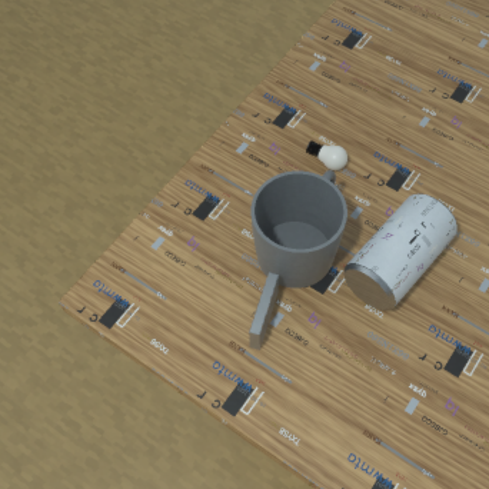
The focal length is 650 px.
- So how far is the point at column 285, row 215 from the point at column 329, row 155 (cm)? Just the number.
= 9.5
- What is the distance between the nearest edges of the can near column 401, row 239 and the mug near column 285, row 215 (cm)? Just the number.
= 1.5
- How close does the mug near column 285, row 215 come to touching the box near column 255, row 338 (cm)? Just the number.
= 0.6
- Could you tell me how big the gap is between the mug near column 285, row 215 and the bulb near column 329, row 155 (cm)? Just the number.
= 4.6
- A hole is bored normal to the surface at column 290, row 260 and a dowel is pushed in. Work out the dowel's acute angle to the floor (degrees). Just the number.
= 2
